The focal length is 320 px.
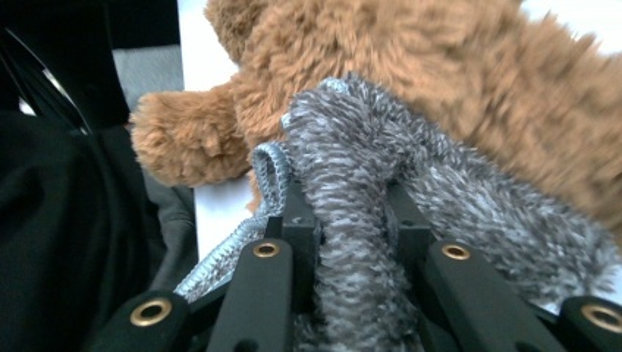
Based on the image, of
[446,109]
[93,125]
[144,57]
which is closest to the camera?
[446,109]

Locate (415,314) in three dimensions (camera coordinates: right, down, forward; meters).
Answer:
(0.024, 0.032, 0.073)

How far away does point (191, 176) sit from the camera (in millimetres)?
171

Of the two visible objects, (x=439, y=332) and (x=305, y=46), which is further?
(x=305, y=46)

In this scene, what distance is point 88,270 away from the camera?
24.4cm

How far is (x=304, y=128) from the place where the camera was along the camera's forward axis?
0.096 m

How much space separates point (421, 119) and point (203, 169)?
11.4 cm

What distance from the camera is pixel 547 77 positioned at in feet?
0.392

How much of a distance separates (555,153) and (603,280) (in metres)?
0.045

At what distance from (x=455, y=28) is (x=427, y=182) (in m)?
0.073

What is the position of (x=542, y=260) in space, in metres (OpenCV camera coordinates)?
(0.064, 0.023, 0.088)

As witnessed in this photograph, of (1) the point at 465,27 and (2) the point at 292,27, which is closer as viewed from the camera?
(1) the point at 465,27

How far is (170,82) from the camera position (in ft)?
4.657

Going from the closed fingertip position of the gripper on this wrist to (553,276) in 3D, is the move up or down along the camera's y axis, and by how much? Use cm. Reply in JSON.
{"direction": "down", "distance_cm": 2.1}

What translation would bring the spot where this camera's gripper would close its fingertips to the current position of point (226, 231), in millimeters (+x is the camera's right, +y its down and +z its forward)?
(-57, 25, 72)

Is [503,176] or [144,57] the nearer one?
[503,176]

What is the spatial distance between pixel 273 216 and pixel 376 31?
9.6 centimetres

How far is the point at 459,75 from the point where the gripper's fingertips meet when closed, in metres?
0.075

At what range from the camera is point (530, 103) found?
4.85 inches

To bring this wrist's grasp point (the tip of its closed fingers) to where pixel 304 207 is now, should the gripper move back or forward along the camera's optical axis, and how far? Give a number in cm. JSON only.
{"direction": "back", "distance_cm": 2.9}

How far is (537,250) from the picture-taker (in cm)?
8.9

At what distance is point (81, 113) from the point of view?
1.523 feet

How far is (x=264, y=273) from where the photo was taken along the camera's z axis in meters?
0.062

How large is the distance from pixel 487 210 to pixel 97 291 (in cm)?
27.6

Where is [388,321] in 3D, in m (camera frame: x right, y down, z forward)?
(0.017, 0.032, 0.070)

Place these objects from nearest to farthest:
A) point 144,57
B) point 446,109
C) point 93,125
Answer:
point 446,109 → point 93,125 → point 144,57

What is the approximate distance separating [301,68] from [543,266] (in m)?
0.119
